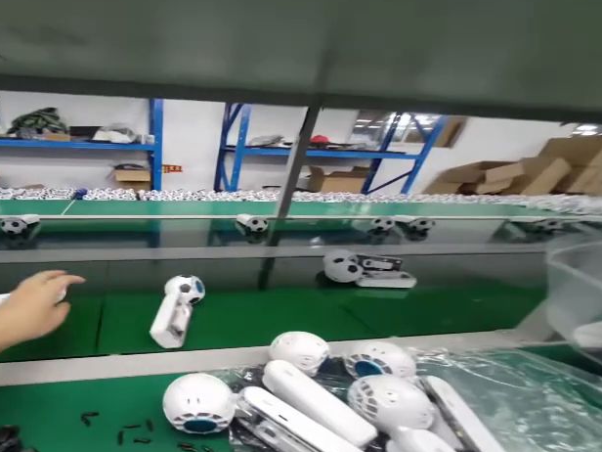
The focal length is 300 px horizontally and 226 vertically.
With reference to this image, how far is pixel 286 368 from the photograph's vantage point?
11.74 inches

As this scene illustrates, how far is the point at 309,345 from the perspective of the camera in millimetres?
334

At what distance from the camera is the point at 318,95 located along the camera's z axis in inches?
43.41

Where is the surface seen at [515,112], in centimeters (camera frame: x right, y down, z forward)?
(59.0, -42.6, 136.8)

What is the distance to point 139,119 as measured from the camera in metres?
2.722

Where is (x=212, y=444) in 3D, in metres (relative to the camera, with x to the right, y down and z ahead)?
(-0.064, 0.253, 0.222)

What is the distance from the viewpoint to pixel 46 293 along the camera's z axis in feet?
0.860

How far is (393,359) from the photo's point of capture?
355 millimetres

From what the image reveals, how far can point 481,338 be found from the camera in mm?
545

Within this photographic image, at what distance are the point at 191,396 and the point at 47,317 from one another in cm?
18.8

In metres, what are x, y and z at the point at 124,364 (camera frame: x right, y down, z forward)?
(-0.189, 0.209, 0.279)

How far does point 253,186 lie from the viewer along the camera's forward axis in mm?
3473

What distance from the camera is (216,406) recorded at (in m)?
0.217
